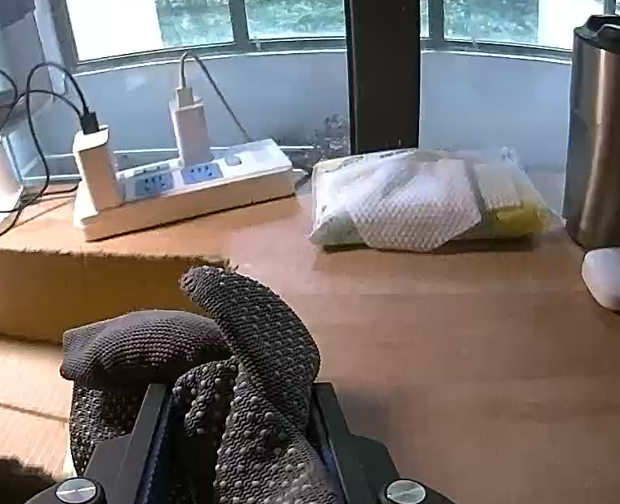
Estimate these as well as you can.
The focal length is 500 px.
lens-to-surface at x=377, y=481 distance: 8.4 cm.
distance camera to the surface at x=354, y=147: 53.7 cm.
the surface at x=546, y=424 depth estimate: 23.3 cm.
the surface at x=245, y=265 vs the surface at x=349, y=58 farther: The surface at x=349, y=58.
